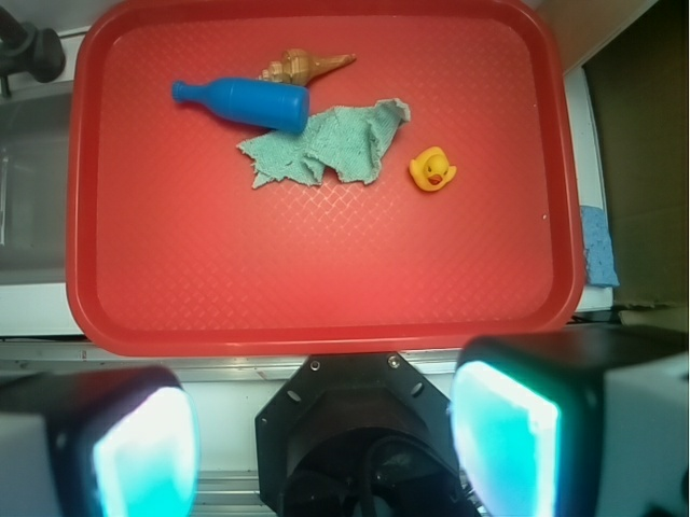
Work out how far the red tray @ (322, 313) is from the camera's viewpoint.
around 28.2cm
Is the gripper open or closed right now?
The gripper is open, with its two fingers spread wide apart.
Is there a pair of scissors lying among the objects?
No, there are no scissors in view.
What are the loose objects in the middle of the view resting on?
They are resting on a red plastic tray with a textured surface.
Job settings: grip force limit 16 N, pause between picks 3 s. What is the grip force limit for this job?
16 N
